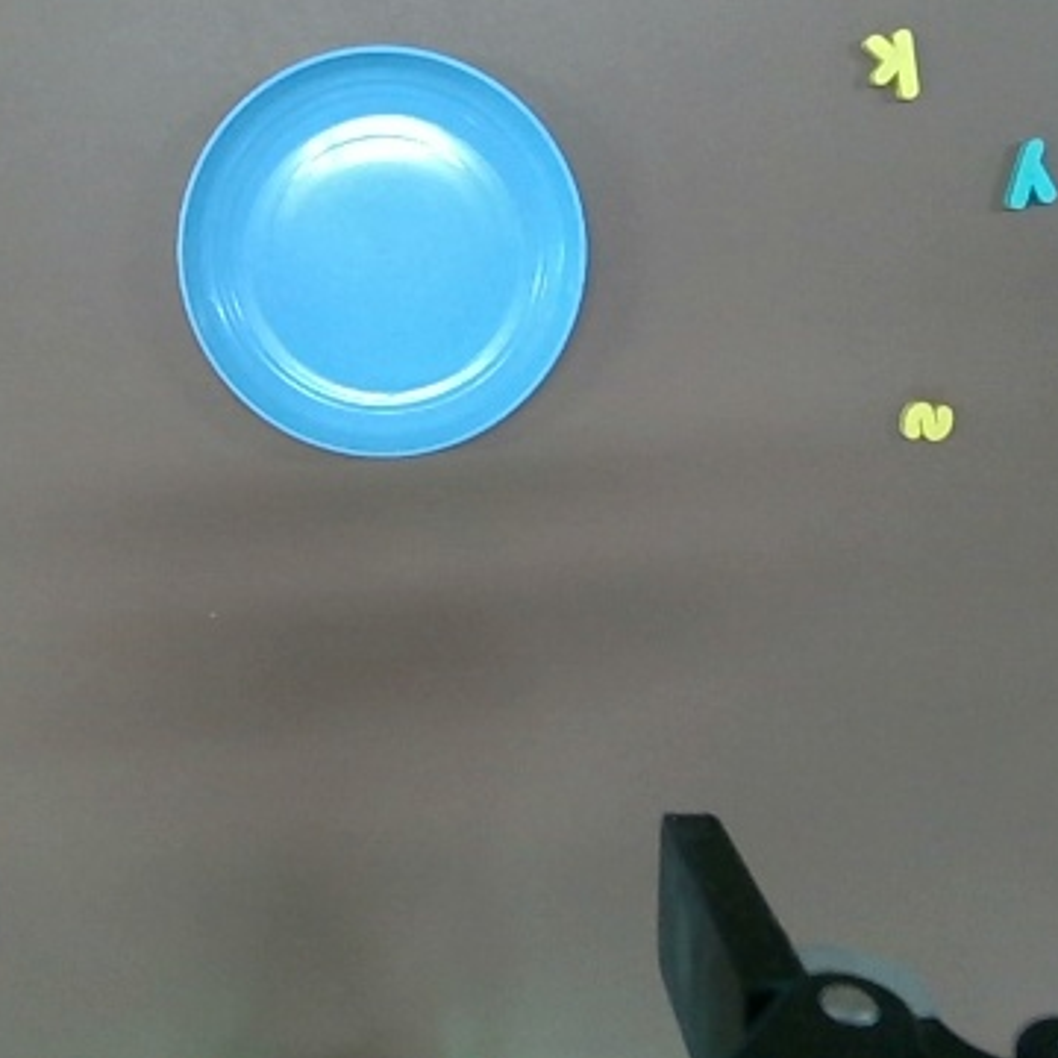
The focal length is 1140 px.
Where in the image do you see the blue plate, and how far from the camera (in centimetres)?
(383, 254), 56.7 cm
